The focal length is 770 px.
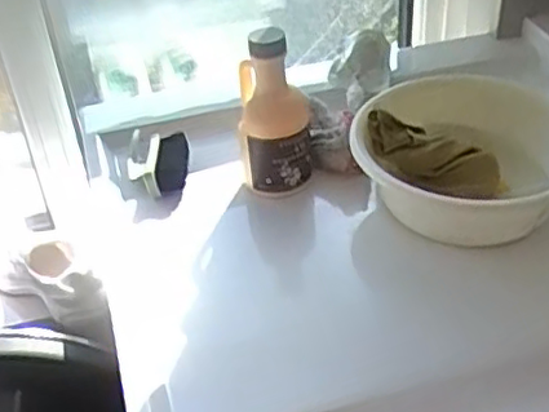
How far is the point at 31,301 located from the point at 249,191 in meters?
0.474

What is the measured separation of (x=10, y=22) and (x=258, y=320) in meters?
0.434

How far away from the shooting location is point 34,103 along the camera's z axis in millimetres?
1040

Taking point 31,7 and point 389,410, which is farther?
point 31,7

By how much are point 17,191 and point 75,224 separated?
0.946 ft

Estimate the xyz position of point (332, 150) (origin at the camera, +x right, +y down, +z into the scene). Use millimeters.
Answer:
(62, -59, 819)

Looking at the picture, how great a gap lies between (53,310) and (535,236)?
0.664 metres

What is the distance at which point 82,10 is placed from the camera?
1050mm

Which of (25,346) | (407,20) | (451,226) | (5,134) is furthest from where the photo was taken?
(5,134)

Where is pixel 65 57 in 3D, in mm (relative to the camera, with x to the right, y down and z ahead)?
(-302, -215, 1138)

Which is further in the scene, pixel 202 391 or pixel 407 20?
pixel 407 20

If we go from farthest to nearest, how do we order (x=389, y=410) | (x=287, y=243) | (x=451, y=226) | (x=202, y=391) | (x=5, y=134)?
(x=5, y=134), (x=287, y=243), (x=202, y=391), (x=451, y=226), (x=389, y=410)

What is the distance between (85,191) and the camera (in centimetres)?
115.0

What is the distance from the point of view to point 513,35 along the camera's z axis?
101.7cm

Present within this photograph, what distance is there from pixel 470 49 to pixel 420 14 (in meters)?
0.160

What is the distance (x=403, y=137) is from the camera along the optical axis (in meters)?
0.769

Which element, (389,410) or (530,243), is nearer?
(389,410)

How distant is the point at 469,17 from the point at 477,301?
1.813 feet

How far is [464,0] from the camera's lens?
1148mm

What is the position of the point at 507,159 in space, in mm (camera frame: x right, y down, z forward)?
(230, -46, 757)

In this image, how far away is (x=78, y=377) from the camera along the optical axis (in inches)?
38.22

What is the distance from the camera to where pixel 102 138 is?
35.31 inches

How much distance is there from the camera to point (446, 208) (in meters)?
0.680
